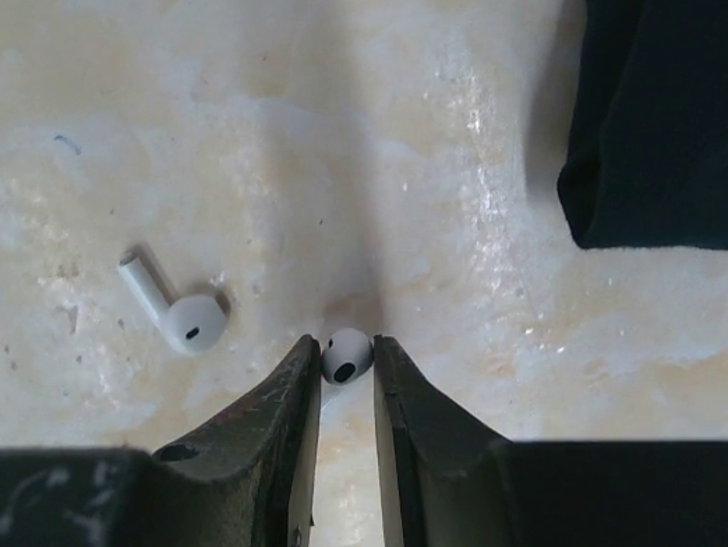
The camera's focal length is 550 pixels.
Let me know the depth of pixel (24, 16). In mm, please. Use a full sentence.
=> The estimated depth of pixel (24, 16) from the camera is 123mm.
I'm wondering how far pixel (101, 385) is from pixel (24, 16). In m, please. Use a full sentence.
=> The real-world distance between pixel (24, 16) and pixel (101, 385) is approximately 0.099m.
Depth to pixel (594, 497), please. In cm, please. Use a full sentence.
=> The distance from the camera to pixel (594, 497) is 3.2cm.
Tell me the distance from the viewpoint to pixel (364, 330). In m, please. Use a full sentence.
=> Pixel (364, 330) appears at a camera distance of 0.155m.
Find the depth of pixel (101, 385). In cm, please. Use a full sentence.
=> Pixel (101, 385) sits 16.0cm from the camera.
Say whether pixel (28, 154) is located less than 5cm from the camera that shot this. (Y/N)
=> N
